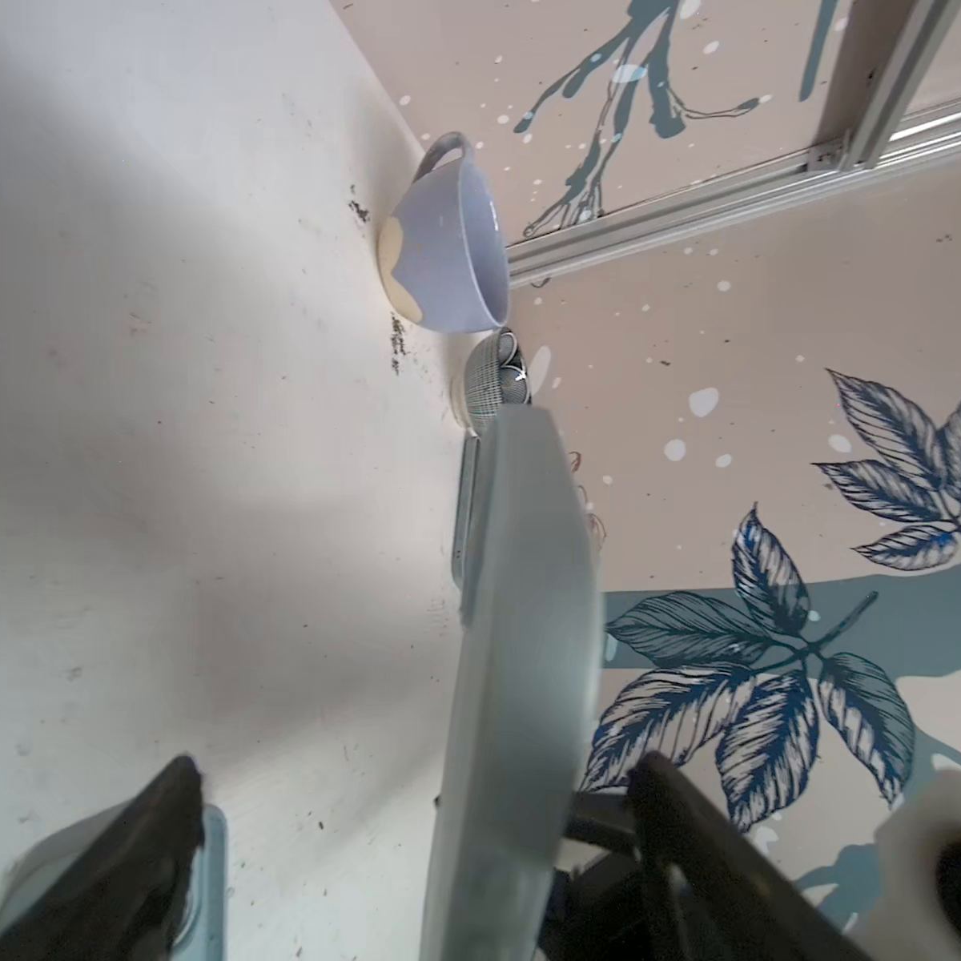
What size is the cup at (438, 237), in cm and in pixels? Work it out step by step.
Actual size ~ 13.5 cm
Edge pixels: (425, 155), (454, 332)
Size in the image = sqrt((454 - 425)**2 + (332 - 155)**2) = 179 px
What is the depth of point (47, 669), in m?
0.165
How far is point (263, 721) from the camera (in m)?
0.244
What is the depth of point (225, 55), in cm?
27.7
